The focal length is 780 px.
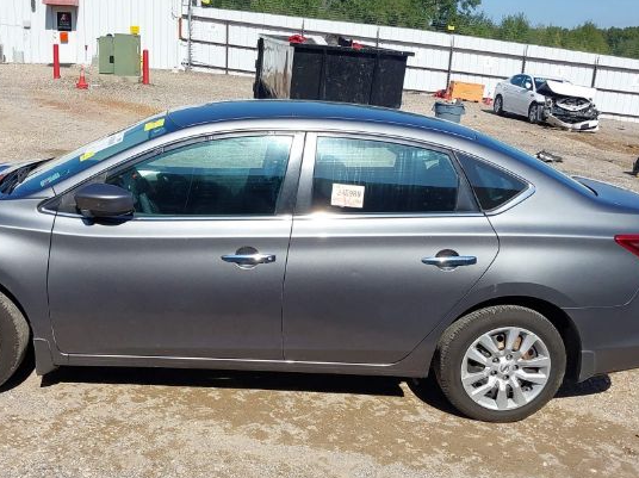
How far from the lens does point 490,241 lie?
443cm

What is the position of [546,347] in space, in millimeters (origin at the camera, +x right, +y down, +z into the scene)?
(1292, 623, 4516)

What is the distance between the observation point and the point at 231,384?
15.7ft

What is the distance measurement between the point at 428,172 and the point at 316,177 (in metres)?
0.66

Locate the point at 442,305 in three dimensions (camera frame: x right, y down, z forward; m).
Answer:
(0.69, 0.38, 4.40)

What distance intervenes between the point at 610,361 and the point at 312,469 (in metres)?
1.93

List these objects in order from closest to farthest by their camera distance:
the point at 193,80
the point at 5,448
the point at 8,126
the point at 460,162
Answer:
the point at 5,448 → the point at 460,162 → the point at 8,126 → the point at 193,80

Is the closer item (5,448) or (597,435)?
(5,448)

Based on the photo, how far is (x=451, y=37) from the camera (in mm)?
32811

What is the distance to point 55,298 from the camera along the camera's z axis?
4.16 m

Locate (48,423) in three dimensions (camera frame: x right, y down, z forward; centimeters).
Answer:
(-148, 101, 409)

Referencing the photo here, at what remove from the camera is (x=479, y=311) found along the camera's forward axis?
4467 millimetres

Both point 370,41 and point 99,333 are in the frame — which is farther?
point 370,41

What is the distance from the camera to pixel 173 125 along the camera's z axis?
453 centimetres

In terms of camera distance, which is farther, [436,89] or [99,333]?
[436,89]

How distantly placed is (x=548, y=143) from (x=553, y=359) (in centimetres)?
1777

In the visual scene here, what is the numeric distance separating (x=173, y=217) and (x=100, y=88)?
68.9 ft

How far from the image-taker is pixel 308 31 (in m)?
33.4

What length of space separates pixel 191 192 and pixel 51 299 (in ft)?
3.20

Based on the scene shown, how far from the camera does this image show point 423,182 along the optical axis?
4.52 metres

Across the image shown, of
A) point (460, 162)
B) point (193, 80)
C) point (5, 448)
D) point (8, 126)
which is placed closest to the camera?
point (5, 448)

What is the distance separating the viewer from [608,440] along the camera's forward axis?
4.60 metres

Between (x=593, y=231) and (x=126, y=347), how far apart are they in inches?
107
